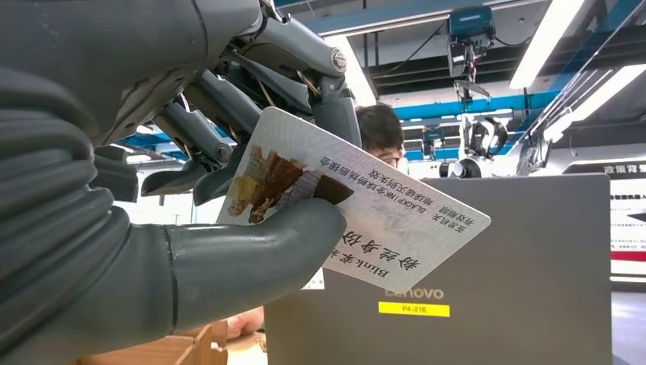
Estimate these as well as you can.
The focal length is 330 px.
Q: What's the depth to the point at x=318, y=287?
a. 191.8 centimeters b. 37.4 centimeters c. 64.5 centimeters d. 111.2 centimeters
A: b
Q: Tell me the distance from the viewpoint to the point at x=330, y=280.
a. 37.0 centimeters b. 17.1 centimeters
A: a
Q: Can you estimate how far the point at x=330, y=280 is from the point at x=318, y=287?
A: 1.8 centimeters.
